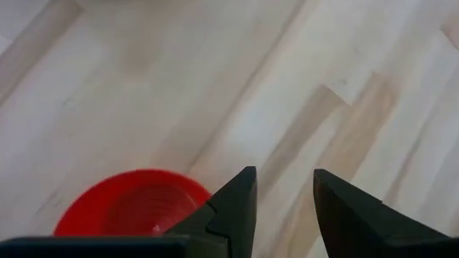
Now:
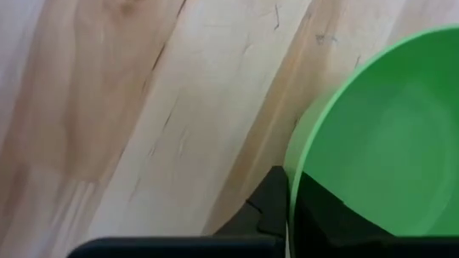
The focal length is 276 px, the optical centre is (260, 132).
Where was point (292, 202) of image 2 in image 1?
on the gripper
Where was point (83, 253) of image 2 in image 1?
on the gripper
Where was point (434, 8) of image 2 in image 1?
[450, 200]
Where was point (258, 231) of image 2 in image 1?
on the gripper
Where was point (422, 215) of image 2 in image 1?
out of view
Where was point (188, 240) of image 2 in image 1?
on the gripper
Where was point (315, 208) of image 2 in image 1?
on the gripper
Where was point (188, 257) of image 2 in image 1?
on the gripper
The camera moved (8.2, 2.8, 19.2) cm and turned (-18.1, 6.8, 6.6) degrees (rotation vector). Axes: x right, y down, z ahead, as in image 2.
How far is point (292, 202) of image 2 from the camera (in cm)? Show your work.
Match in image 1: it moves with the camera, so can't triangulate
Estimated depth ≈ 8.4 cm
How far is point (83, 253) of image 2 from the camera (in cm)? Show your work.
Match in image 1: it moves with the camera, so can't triangulate
Estimated depth ≈ 3.5 cm
